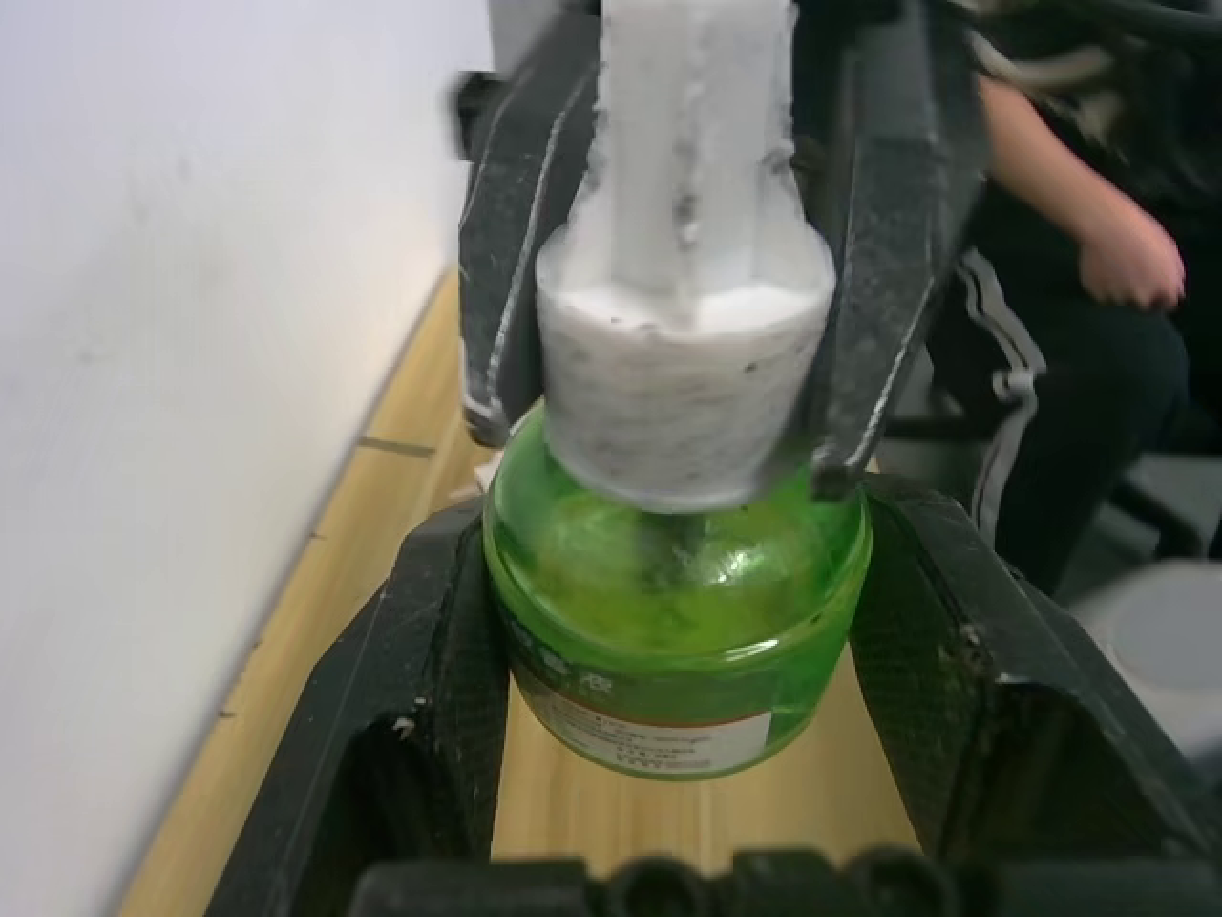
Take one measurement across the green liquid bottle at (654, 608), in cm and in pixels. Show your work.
True size ≈ 3.7 cm
Edges: (490, 568), (841, 654)
Size in pixels = √((841 - 490)² + (654 - 568)²) = 361 px
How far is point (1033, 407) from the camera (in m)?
0.828
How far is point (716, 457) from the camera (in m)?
0.060
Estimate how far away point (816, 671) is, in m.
0.075
